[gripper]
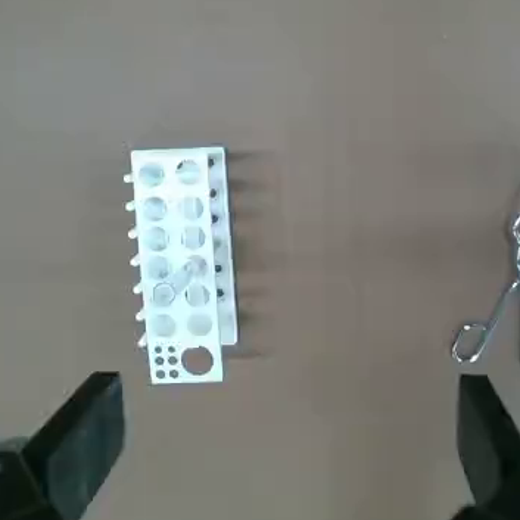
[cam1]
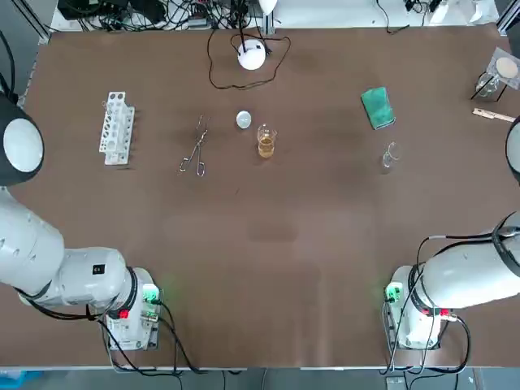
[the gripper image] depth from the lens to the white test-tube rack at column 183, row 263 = 0.535 m
